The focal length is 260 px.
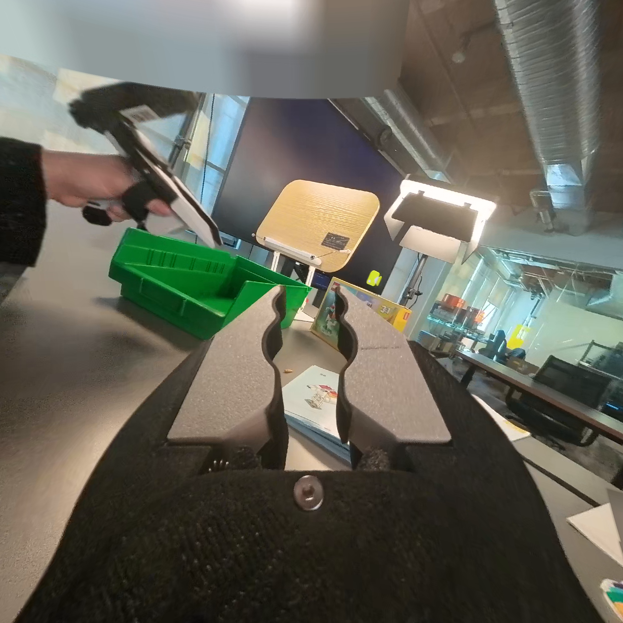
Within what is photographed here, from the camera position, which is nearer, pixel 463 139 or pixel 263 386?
pixel 263 386

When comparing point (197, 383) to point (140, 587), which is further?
point (197, 383)

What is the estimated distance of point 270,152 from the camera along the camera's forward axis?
58.83 inches

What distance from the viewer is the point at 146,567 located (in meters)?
0.041

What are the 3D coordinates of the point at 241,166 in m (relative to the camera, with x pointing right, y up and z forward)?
(-0.387, 0.803, 1.446)

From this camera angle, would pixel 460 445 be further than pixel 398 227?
No

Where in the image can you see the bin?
[189, 290]

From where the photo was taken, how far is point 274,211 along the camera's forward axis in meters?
0.812

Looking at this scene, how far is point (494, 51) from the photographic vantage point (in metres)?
2.400

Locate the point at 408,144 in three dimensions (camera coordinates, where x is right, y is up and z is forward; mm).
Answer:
(1182, 2041, 3189)

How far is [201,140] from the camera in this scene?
2.499 metres

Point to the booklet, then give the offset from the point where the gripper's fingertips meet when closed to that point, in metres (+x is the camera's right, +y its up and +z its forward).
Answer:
(313, 394), offset (0.003, -0.115, 0.166)

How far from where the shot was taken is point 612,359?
4189mm

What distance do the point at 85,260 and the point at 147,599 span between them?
2.009 ft

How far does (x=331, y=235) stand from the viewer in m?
0.683

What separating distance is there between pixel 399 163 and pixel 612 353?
5.094 metres

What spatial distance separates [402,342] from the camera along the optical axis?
0.308ft

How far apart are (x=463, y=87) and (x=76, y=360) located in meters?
4.013

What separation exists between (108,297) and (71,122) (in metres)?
2.614
